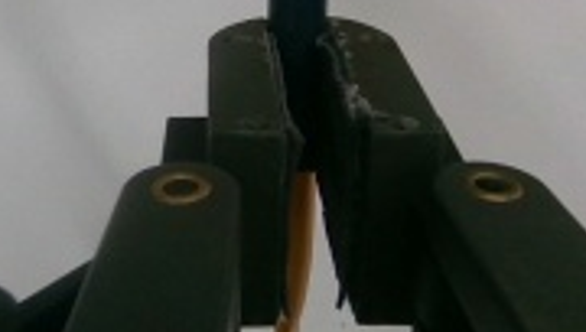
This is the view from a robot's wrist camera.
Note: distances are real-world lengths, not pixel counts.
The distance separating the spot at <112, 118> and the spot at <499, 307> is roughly 13.5 centimeters.
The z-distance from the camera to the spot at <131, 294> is 6.1 centimeters.
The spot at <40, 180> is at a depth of 17.1 centimeters.
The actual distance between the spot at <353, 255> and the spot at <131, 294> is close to 3.3 centimeters.
